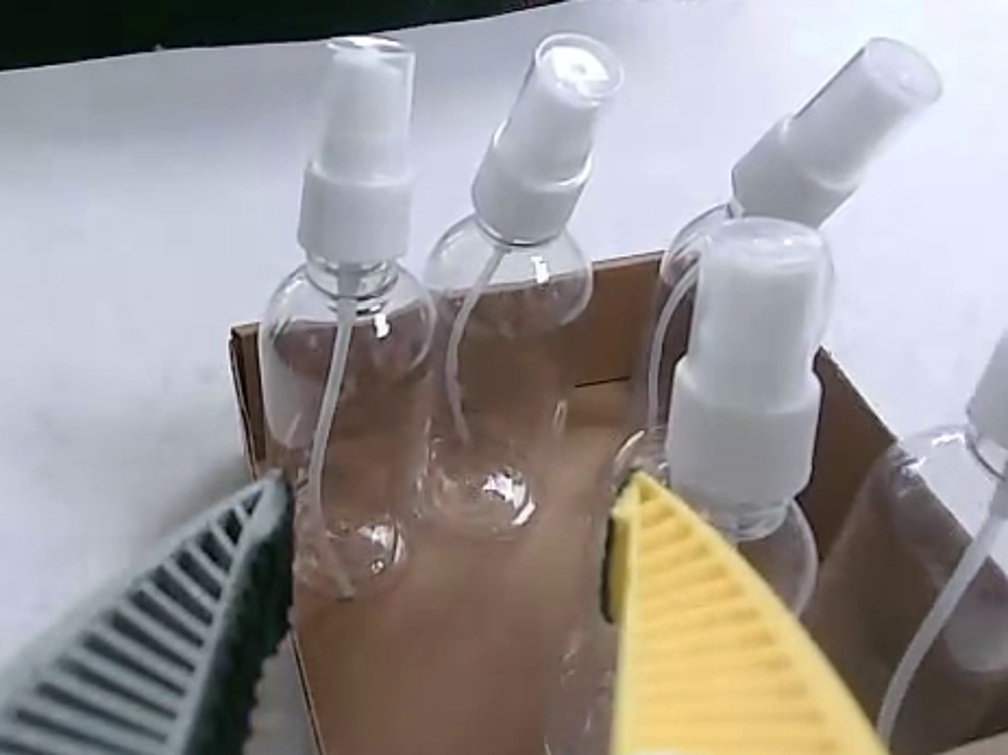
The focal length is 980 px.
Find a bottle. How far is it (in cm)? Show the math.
Pixel: (349, 323)
Opposite edges: (265, 311), (435, 322)
Size in the image = sqrt((435 - 265)^2 + (322 - 311)^2) = 170 px
Actual size ≈ 3.9 cm
Depth = focal length * actual size / size in the image = 980 * 3.9 / 170 = 22.5 cm
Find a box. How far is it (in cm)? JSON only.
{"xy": [432, 673], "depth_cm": 26.4}
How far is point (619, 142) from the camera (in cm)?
45.4
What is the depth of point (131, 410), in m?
0.333
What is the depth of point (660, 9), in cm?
55.0
